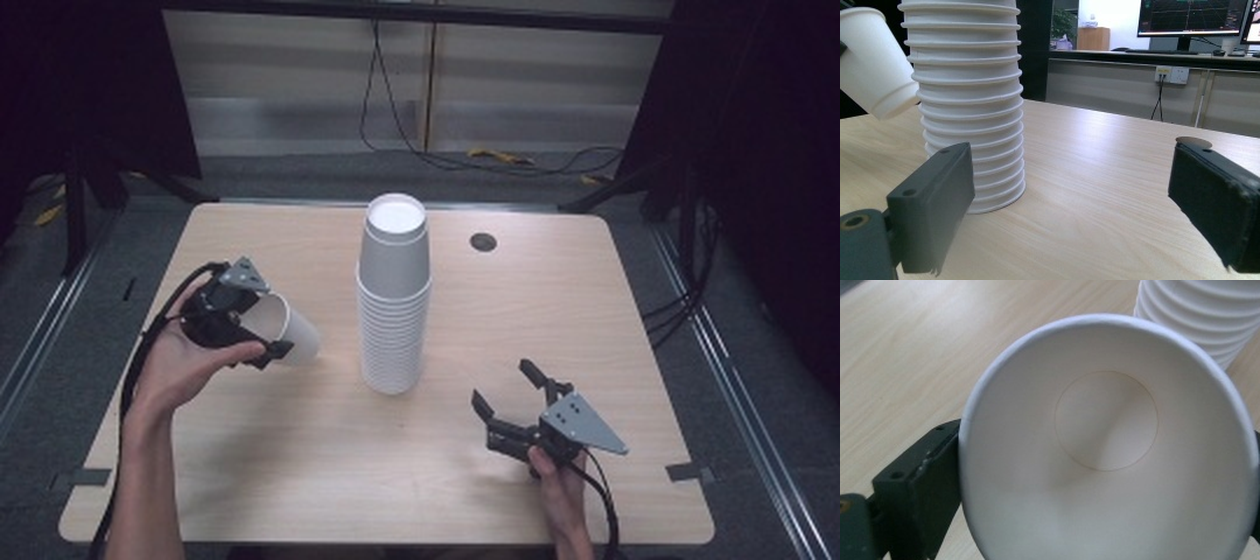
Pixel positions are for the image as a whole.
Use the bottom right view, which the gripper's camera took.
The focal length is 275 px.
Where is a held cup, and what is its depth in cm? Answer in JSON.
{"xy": [1109, 445], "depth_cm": 11.2}
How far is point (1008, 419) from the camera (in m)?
0.091
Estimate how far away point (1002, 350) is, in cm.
27.1
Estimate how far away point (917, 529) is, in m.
0.063
